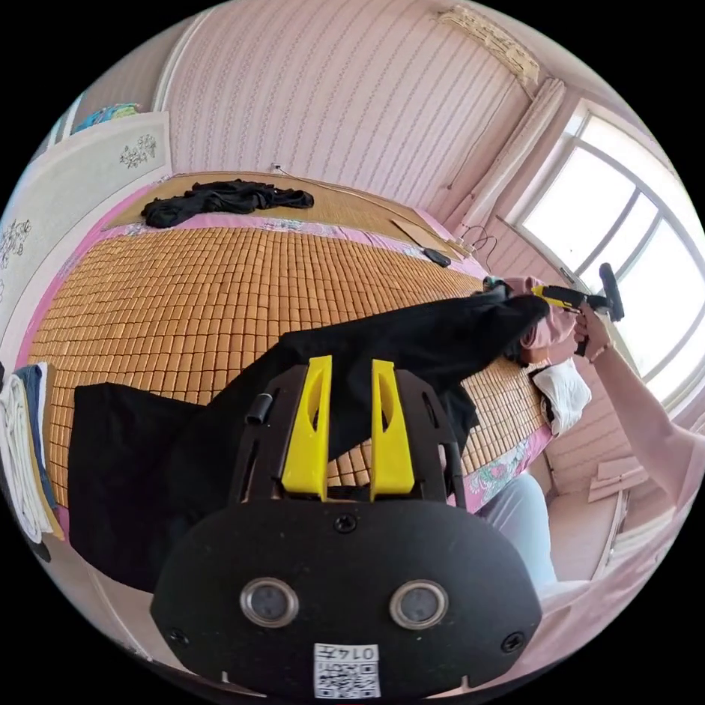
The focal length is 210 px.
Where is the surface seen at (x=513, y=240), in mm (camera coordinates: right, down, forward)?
(1579, -1118, 1549)

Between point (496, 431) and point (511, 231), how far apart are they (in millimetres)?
2119

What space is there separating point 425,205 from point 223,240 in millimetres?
2180

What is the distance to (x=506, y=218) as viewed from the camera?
5.192 ft

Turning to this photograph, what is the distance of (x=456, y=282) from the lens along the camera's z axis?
1.053 m

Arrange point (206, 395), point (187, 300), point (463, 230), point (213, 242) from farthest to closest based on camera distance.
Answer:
point (463, 230) > point (213, 242) > point (187, 300) > point (206, 395)

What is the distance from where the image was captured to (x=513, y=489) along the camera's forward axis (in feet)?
1.463

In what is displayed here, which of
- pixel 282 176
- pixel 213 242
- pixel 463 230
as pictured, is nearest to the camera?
pixel 213 242

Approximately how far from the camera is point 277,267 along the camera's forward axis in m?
0.643

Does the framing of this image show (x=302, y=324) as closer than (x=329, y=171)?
Yes

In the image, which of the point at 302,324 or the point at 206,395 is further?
the point at 302,324

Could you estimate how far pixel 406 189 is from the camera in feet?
5.838

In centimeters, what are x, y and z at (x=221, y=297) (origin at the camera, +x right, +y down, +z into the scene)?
(-35.6, -15.2, 50.2)

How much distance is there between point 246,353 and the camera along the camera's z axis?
0.437m

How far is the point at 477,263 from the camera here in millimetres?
1468

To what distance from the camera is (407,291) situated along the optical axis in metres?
0.801

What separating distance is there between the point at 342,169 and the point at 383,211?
69.5 centimetres

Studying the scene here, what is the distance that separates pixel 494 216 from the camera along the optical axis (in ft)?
5.477

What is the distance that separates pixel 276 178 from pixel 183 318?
5.390 ft

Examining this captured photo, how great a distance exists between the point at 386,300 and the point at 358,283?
0.372 ft

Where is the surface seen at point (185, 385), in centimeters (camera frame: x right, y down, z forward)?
(-33.9, 6.4, 34.8)

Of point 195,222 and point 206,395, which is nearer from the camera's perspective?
point 206,395

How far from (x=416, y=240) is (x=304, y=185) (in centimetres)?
100.3
